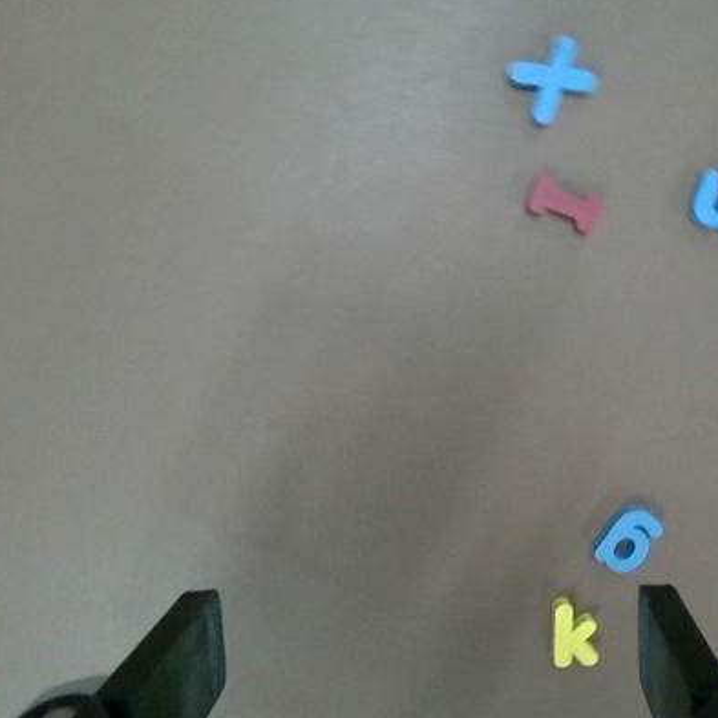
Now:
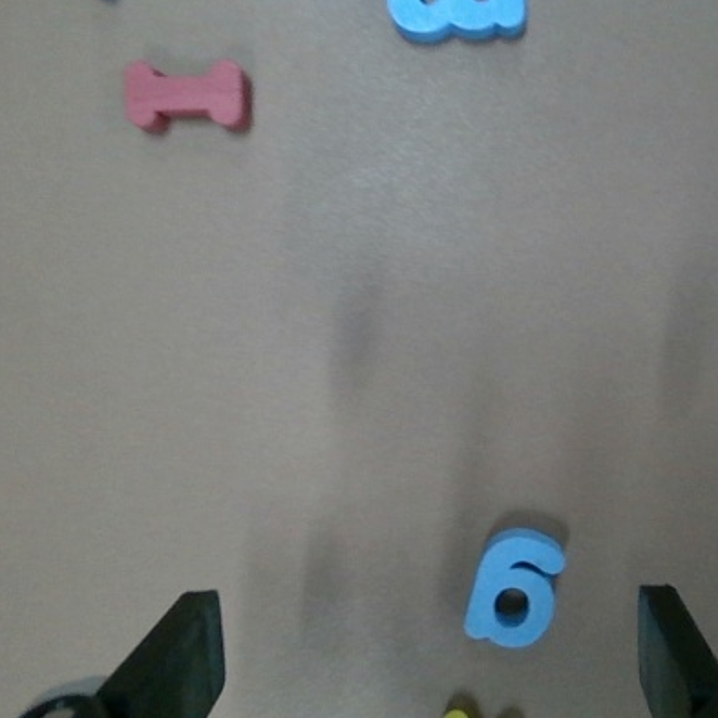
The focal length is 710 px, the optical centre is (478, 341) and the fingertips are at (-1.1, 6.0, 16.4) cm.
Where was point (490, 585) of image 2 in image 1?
[617, 534]
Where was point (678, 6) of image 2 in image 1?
out of view
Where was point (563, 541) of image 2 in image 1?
[664, 520]
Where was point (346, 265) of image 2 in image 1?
[607, 330]
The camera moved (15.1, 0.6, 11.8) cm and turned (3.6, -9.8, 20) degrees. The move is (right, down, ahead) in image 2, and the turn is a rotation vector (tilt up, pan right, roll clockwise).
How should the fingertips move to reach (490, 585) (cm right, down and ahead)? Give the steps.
Same point in image 1: (617, 534)
Lens distortion: small
Without the rotation = (617, 534) rotated by (-3.6, 9.8, -20) degrees = (822, 509)
Disparity in x = 822 - 490 = 332 px
Pixels from centre = 822 - 478 = 344 px
Depth = (focal length · move right - pixels from centre · move ahead) / disparity = (710 · 15.1 - 344 · 11.8) / 332 = (10721 - 4059.2) / 332 = 6661.8 / 332 = 20.1 cm
Right of the camera = (x - centre x) · depth / focal length = (490 - 478) · 20.1 / 710 = 0.3 cm
Down from the camera = (y - centre y) · depth / focal length = (585 - 341) · 20.1 / 710 = 6.9 cm
From the fingertips = (right, down, depth) - fingertips = (0.3, 6.9, 20.1) - (-1.1, 6.0, 16.4) = (1.4, 0.9, 3.7) cm
Would closing now pinch that exact spot? no
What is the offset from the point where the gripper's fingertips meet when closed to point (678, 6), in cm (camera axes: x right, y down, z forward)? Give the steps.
Same point in image 1: out of view, so can't triangulate
Depth by eye ≈ 19.0 cm
Right of the camera = (x - centre x) · depth / focal length = (678 - 478) · 19.0 / 710 = 5.4 cm
Down from the camera = (y - centre y) · depth / focal length = (6 - 341) · 19.0 / 710 = -9.0 cm
From the fingertips = (right, down, depth) - fingertips = (5.4, -9.0, 19.0) - (-1.1, 6.0, 16.4) = (6.5, -15.0, 2.6) cm
Would closing now pinch that exact spot? no
